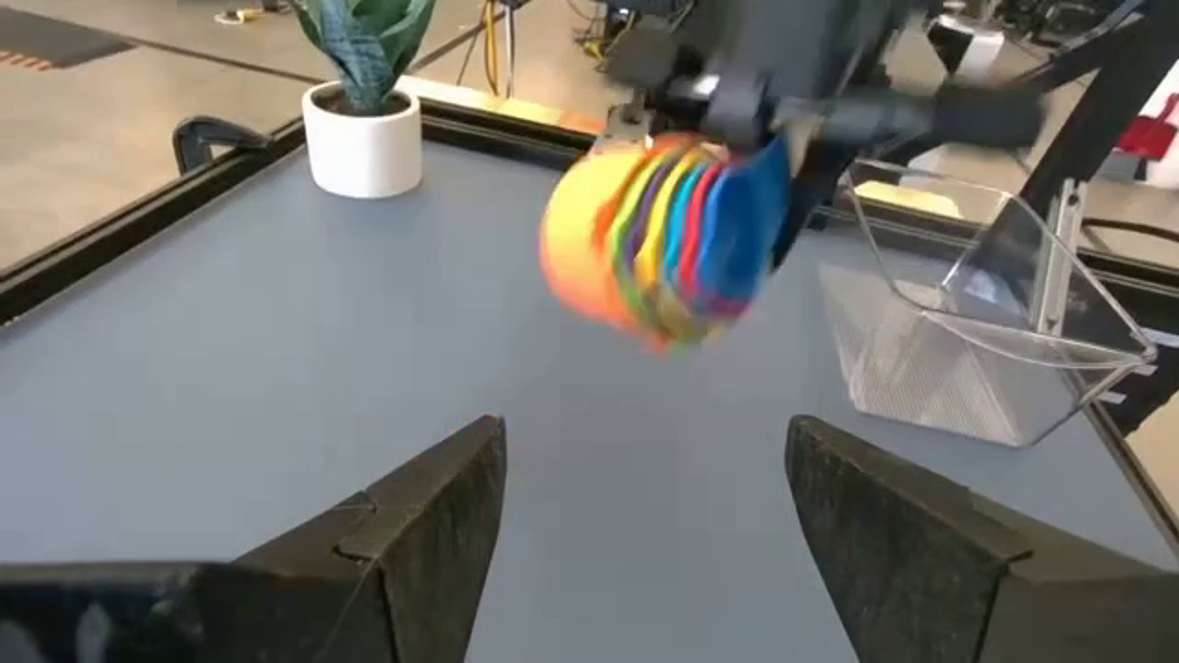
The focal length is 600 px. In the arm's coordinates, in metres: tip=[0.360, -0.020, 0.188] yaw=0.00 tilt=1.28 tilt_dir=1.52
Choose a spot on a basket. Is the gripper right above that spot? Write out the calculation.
Basket: at (979, 323)
Spot straight below the gripper: below the picture
Offset right in the picture ≈ 0.221 m
Offset up in the picture ≈ 0.197 m
Picture right, in the arm's axes = (cos(yaw), sin(yaw)) = (cos(0.00), sin(0.00)) = (1.000, 0.000)
Picture up, in the arm's axes = (-sin(yaw), cos(yaw)) = (0.000, 1.000)
Move = offset right × picture right + offset up × picture up = 0.221 × (1.000, 0.000) + 0.197 × (0.000, 1.000) = (0.221, 0.197) m
New position = tip + move = (0.360, -0.020) + (0.221, 0.197) = (0.581, 0.177) m
Length of the move = √(0.221² + 0.197²) = 0.296 m
Lined up (within 0.02 m)? 0.296 ≥ 0.02, so no
